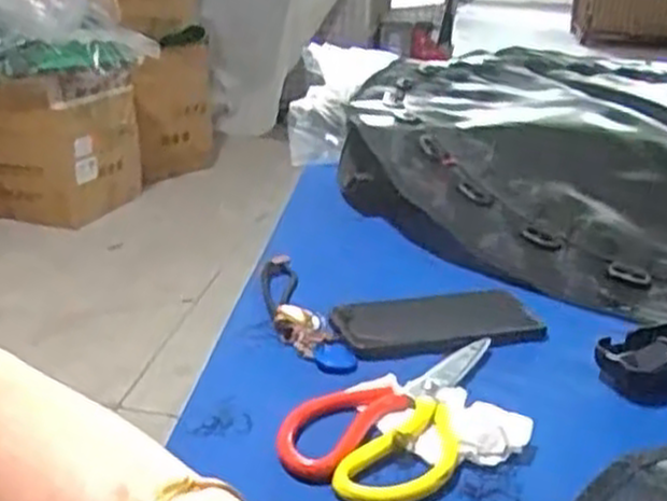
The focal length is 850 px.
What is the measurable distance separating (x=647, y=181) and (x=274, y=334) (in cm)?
53.2

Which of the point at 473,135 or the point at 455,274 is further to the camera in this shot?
the point at 473,135

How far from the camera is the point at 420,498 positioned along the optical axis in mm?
496

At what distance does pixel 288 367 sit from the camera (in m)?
0.639

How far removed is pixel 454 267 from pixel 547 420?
0.892ft

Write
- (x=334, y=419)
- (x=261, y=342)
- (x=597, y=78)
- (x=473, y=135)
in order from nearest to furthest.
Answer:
(x=334, y=419), (x=261, y=342), (x=473, y=135), (x=597, y=78)

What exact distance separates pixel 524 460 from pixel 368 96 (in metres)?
0.728

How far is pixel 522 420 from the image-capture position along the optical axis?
54.7 centimetres

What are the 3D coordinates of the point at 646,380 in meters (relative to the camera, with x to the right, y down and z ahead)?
(0.222, 0.092, 0.610)

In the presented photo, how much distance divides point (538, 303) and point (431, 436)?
0.237 m

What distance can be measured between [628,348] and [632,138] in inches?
20.65

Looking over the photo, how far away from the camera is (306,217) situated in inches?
42.23

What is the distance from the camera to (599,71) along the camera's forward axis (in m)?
1.426

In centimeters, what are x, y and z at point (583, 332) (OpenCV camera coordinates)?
(20.6, 6.7, 70.6)

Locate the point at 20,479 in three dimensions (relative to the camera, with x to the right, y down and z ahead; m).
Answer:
(-0.107, 0.078, 0.295)

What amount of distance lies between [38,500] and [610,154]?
2.882 ft

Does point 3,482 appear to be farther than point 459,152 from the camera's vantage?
No

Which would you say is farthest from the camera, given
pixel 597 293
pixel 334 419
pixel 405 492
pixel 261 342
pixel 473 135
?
pixel 473 135

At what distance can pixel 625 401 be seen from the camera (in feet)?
1.998

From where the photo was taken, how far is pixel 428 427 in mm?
555

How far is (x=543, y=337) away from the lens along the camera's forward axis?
686mm

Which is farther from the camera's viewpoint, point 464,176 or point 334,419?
point 464,176

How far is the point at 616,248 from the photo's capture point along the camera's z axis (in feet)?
2.747
